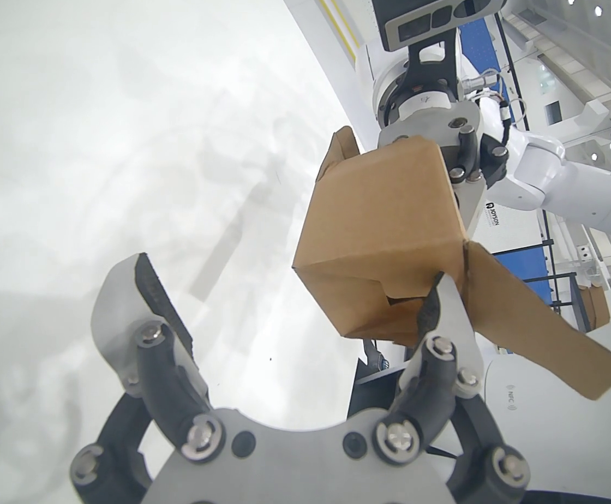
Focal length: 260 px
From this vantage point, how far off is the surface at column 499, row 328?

11.5 cm.

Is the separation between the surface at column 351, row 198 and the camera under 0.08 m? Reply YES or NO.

NO.

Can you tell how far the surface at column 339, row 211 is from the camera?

14.5 cm.

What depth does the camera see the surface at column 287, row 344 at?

32.1 cm.

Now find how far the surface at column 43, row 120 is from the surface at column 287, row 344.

30.7 cm.

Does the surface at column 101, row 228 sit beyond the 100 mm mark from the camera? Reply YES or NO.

YES.

